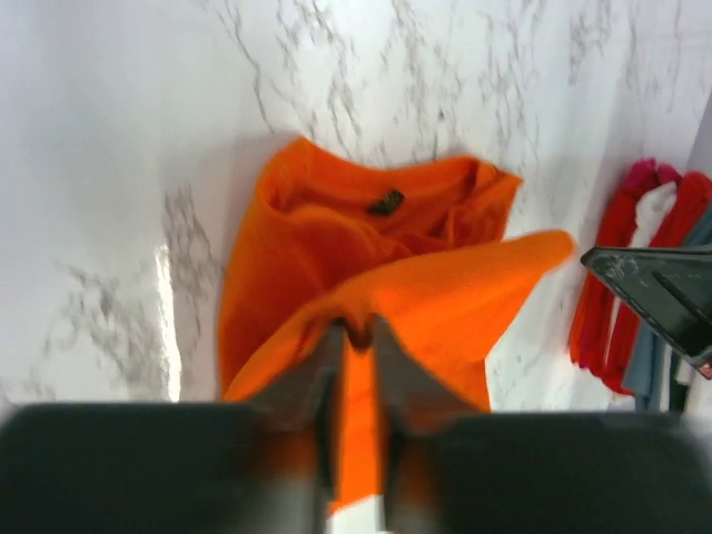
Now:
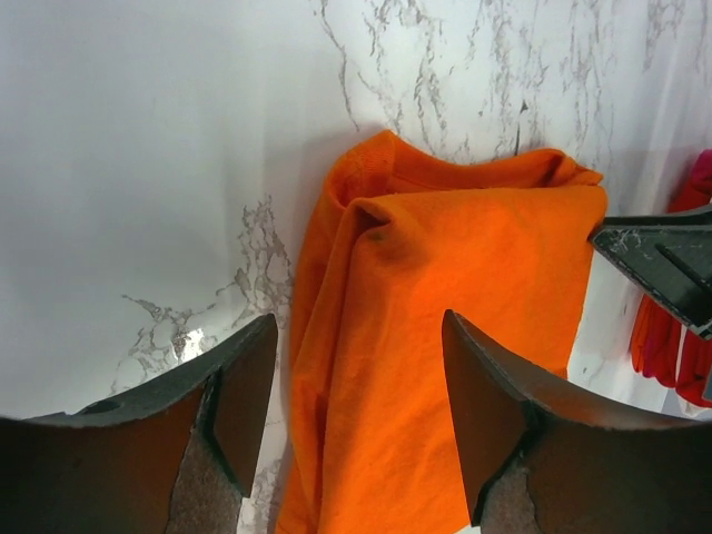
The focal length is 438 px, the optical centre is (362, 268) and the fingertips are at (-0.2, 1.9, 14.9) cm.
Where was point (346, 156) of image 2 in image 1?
[272, 163]
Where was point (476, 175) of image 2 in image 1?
[393, 178]
